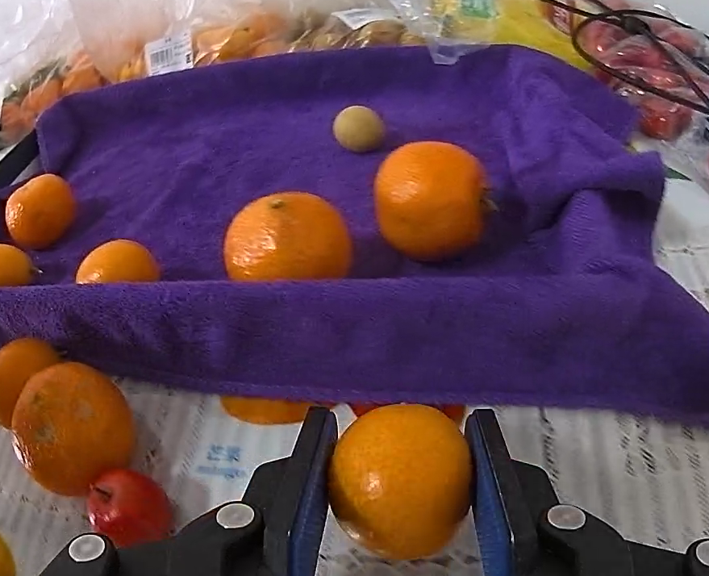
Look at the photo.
The difference in camera distance, point x=13, y=85 minus point x=36, y=442, is 7.6 inches.
The range from the camera to point x=557, y=117 is 7.5 inches.
From the viewpoint of this photo, point x=204, y=445 is 5.7 inches away.
